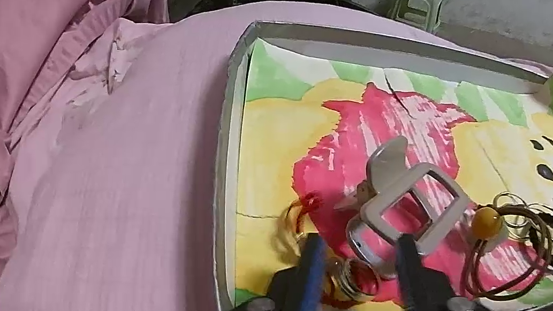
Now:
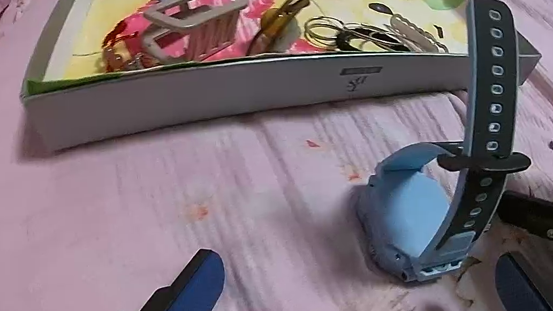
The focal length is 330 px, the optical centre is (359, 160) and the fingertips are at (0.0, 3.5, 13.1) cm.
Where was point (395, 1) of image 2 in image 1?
out of view
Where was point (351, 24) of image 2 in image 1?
[534, 206]
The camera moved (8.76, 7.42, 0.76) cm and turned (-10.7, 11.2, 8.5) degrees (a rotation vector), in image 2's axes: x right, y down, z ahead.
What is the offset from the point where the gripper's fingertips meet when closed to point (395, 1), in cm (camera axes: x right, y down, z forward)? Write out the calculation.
Same point in image 1: out of view, so can't triangulate
Estimated depth ≈ 29.0 cm
Right of the camera ≈ 3.4 cm
Down from the camera ≈ -15.2 cm
From the fingertips = (right, down, depth) − fingertips = (3.4, -15.2, 29.0) − (0.0, 3.5, 13.1) = (3.4, -18.7, 15.9) cm
If I closed now, would that point be between the fingertips? no
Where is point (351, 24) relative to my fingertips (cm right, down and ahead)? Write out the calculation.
Same point in image 1: (534, 206)
Lens distortion: too large to triangulate
Estimated depth ≈ 23.2 cm
Right of the camera ≈ -0.6 cm
Down from the camera ≈ -10.1 cm
From the fingertips = (right, down, depth) − fingertips = (-0.6, -10.1, 23.2) − (0.0, 3.5, 13.1) = (-0.6, -13.6, 10.1) cm
If I closed now, would that point be between the fingertips? no
